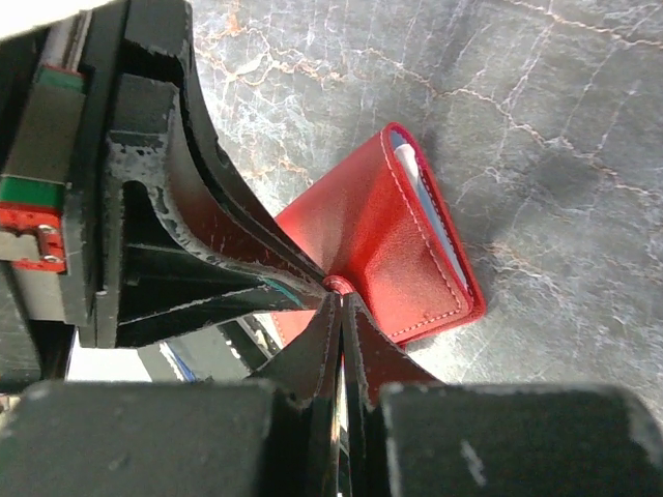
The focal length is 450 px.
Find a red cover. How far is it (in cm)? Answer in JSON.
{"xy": [356, 223], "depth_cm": 17.4}
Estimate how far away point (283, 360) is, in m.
0.088
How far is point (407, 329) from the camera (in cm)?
16.4
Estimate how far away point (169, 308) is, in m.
0.139
